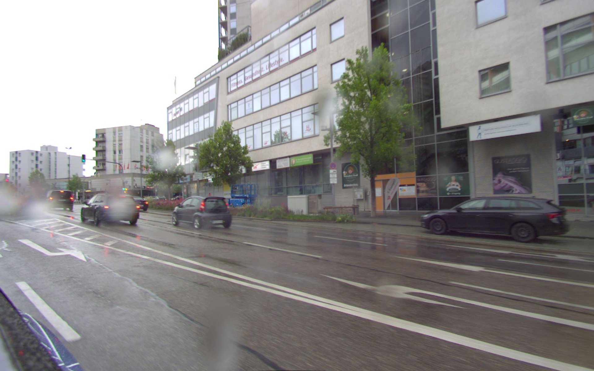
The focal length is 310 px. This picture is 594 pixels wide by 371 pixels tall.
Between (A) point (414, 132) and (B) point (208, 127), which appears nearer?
(A) point (414, 132)

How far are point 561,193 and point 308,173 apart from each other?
19719 mm

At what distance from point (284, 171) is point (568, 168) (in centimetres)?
2522

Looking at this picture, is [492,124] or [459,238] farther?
[492,124]

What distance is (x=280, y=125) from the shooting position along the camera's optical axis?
3241 cm

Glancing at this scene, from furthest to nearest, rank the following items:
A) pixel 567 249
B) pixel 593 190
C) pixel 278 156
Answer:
pixel 278 156 > pixel 593 190 > pixel 567 249

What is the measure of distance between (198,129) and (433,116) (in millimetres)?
33034

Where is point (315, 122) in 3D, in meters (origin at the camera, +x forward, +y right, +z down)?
(28.81, 2.17, -5.61)

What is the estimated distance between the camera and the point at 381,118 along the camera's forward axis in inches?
718

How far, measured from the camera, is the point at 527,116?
17.2 m

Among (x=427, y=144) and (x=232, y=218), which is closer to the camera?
(x=232, y=218)

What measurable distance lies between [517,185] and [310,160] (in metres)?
16.0

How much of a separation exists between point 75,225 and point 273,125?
72.6 feet

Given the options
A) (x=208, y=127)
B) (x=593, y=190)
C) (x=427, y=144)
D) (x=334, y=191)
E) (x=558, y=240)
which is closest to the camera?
(x=558, y=240)

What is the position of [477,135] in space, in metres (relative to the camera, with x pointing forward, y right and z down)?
(18.96, 11.37, -2.94)

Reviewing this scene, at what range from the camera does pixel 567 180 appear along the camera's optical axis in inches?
672

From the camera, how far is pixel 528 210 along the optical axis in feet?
32.6

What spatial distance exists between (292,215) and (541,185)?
47.8 feet

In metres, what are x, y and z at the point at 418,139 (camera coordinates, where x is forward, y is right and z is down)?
(23.02, 9.42, -3.24)

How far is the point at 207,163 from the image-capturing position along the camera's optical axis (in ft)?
102

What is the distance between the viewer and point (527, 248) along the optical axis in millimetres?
9742

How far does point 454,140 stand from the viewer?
2119 centimetres

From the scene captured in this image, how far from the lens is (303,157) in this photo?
29.8 meters
